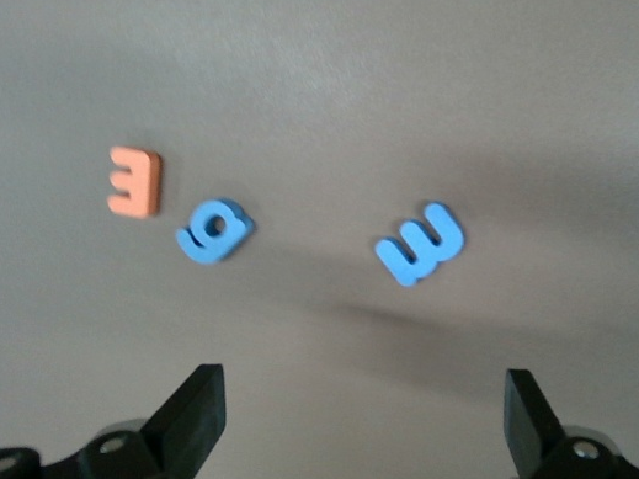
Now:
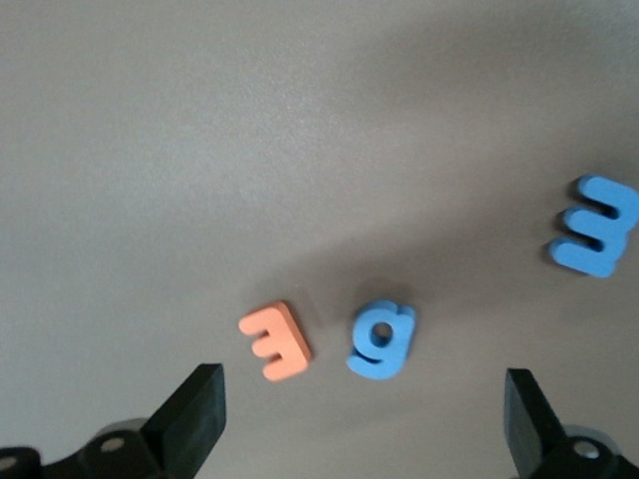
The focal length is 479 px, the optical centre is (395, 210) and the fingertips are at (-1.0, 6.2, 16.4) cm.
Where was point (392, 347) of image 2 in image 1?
[218, 241]
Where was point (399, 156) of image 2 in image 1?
[309, 99]
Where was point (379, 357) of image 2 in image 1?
[204, 243]
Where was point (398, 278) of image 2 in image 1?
[253, 192]
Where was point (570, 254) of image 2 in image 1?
[388, 252]
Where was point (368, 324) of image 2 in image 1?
[210, 211]
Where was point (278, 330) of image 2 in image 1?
[140, 174]
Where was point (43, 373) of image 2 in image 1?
out of view
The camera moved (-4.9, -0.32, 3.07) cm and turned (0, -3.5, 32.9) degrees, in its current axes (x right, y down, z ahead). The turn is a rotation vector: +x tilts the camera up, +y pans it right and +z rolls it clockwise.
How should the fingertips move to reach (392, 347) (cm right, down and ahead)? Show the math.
In image 1: (218, 241)
Lens distortion: small
Corrected for the turn = (218, 241) rotated by (0, 3.5, -32.9) degrees = (293, 322)
Disparity in x = 293 - 392 = -99 px
Pixels from centre = 293 - 395 = -102 px
Depth = (focal length * move right - pixels from centre * move ahead) / disparity = (479 * (-4.9) - (-102) * 3.07) / (-99) = (-2347.1 - (-313.14)) / (-99) = -2033.96 / (-99) = 20.5 cm
Right of the camera = (x - centre x) * depth / focal length = (392 - 395) * 20.5 / 479 = -0.1 cm
Down from the camera = (y - centre y) * depth / focal length = (347 - 210) * 20.5 / 479 = 5.9 cm
Offset = (right, down, depth) - fingertips = (-0.1, 5.9, 20.5) - (-1.0, 6.2, 16.4) = (0.9, -0.3, 4.1) cm
Between the fingers? no
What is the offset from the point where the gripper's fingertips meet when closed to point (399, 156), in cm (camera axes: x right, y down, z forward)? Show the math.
In image 1: (309, 99)
Lens distortion: small
Corrected for the turn = (309, 99) rotated by (0, 3.5, -32.9) degrees = (292, 156)
Disparity in x = 292 - 399 = -107 px
Pixels from centre = 292 - 395 = -103 px
Depth = (focal length * move right - pixels from centre * move ahead) / disparity = (479 * (-4.9) - (-103) * 3.07) / (-107) = (-2347.1 - (-316.21)) / (-107) = -2030.89 / (-107) = 19.0 cm
Right of the camera = (x - centre x) * depth / focal length = (399 - 395) * 19.0 / 479 = 0.2 cm
Down from the camera = (y - centre y) * depth / focal length = (156 - 210) * 19.0 / 479 = -2.1 cm
Offset = (right, down, depth) - fingertips = (0.2, -2.1, 19.0) - (-1.0, 6.2, 16.4) = (1.2, -8.3, 2.6) cm
Between the fingers? no
